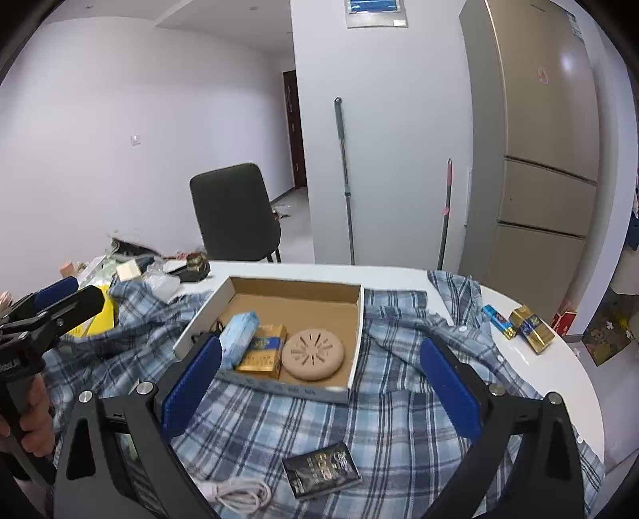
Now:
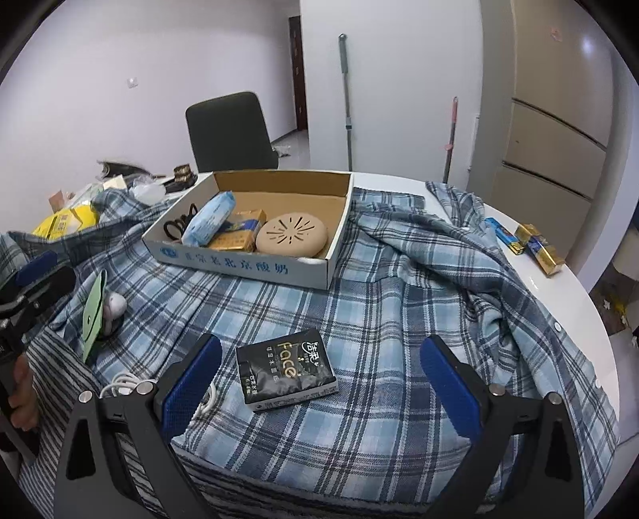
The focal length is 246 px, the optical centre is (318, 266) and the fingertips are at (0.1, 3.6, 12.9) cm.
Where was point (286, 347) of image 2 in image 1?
[322, 458]
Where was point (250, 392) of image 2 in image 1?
[299, 491]
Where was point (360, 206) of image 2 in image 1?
[369, 312]
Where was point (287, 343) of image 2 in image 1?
[322, 455]
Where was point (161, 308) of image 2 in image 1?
[202, 417]
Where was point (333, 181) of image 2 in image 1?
[345, 291]
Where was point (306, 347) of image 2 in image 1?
[337, 456]
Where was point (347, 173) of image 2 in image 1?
[357, 283]
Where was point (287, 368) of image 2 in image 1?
[324, 473]
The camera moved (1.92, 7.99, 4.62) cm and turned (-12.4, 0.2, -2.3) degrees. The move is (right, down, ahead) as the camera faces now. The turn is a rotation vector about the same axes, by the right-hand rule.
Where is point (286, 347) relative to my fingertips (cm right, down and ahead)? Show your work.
In image 1: (322, 458)
Lens distortion: too large to triangulate
Estimated depth ≈ 16.6 cm
Right of the camera ≈ -2.2 cm
Down from the camera ≈ 5.8 cm
From the fingertips = (right, down, depth) - fingertips = (-2.2, 5.8, 16.6) - (0.1, 3.6, 12.9) = (-2.3, 2.2, 3.7) cm
If I closed now, would that point be between the fingertips? no
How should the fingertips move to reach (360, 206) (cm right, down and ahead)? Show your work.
In image 1: (369, 312)
Lens distortion: too large to triangulate
Estimated depth ≈ 34.1 cm
Right of the camera ≈ 6.0 cm
Down from the camera ≈ -8.6 cm
From the fingertips = (right, down, depth) - fingertips = (6.0, -8.6, 34.1) - (0.1, 3.6, 12.9) = (5.9, -12.2, 21.2) cm
If I closed now, would that point be between the fingertips? no
